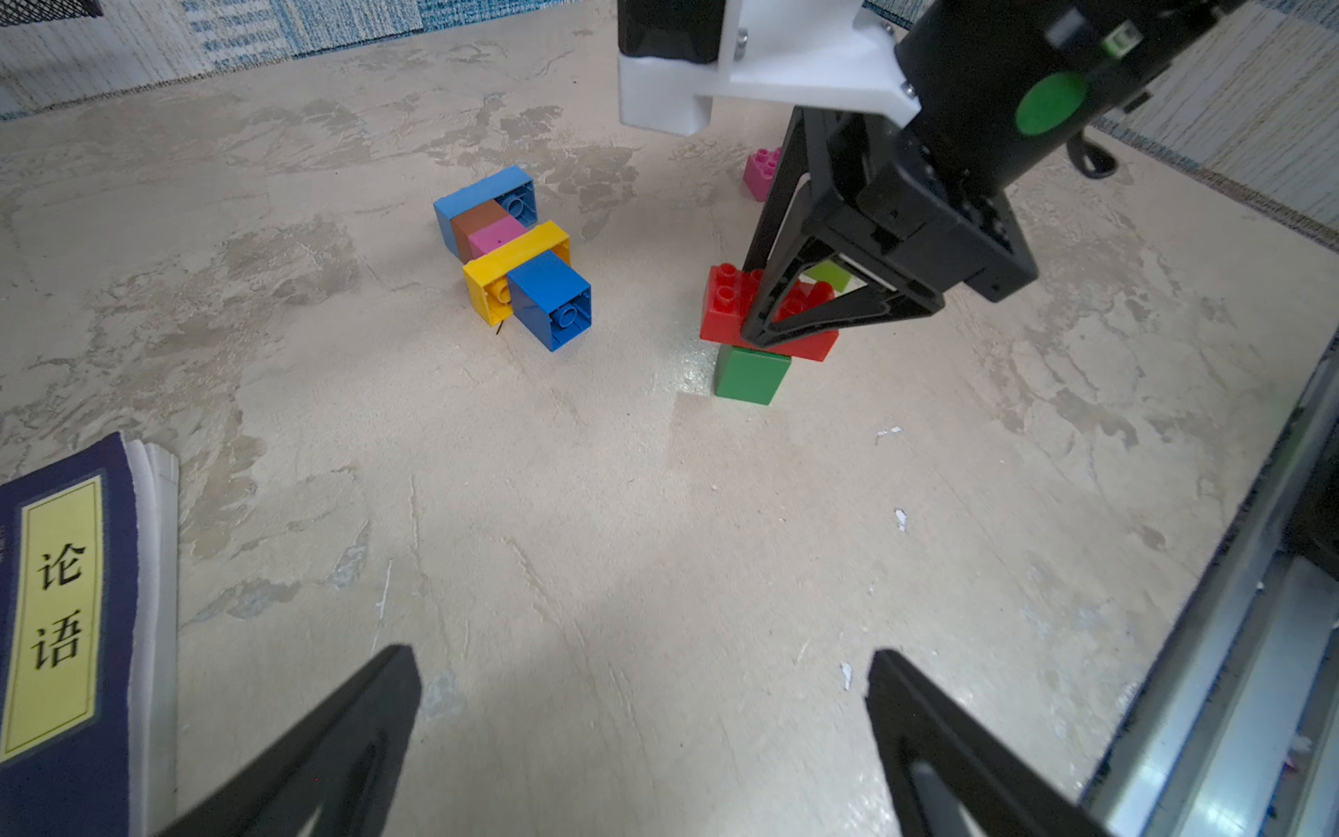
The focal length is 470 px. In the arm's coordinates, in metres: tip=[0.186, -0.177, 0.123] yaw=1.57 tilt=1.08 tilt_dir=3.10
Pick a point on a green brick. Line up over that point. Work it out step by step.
Green brick: pixel (751, 374)
Spot straight below the gripper: (629, 711)
Error right in the image ≈ 0.061 m
Error up in the image ≈ 0.140 m
Image right, in the arm's axes = (cos(yaw), sin(yaw)) = (cos(1.57), sin(1.57)) = (0.001, 1.000)
Image up, in the arm's axes = (-sin(yaw), cos(yaw)) = (-1.000, 0.001)
Move = error right × image right + error up × image up = 0.061 × (0.001, 1.000) + 0.140 × (-1.000, 0.001) = (-0.140, 0.061) m
Goal = tip + move = (0.186, -0.177) + (-0.140, 0.061) = (0.046, -0.116) m
Distance to move = √((-0.140)² + 0.061²) = 0.153 m
Lined up already (within 0.02 m)? 0.153 ≥ 0.02, so no
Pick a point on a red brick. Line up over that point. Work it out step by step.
Red brick: pixel (723, 298)
Spot straight below the gripper: (629, 711)
Error right in the image ≈ 0.041 m
Error up in the image ≈ 0.156 m
Image right, in the arm's axes = (cos(yaw), sin(yaw)) = (cos(1.57), sin(1.57)) = (0.001, 1.000)
Image up, in the arm's axes = (-sin(yaw), cos(yaw)) = (-1.000, 0.001)
Move = error right × image right + error up × image up = 0.041 × (0.001, 1.000) + 0.156 × (-1.000, 0.001) = (-0.156, 0.041) m
Goal = tip + move = (0.186, -0.177) + (-0.156, 0.041) = (0.030, -0.136) m
Distance to move = √((-0.156)² + 0.041²) = 0.161 m
Lined up already (within 0.02 m)? 0.161 ≥ 0.02, so no
